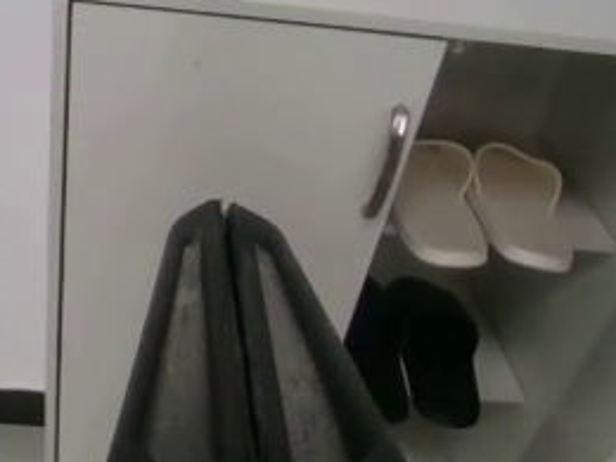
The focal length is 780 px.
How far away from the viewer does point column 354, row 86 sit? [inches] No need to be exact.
21 in.
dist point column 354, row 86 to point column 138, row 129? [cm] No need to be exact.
14 cm.
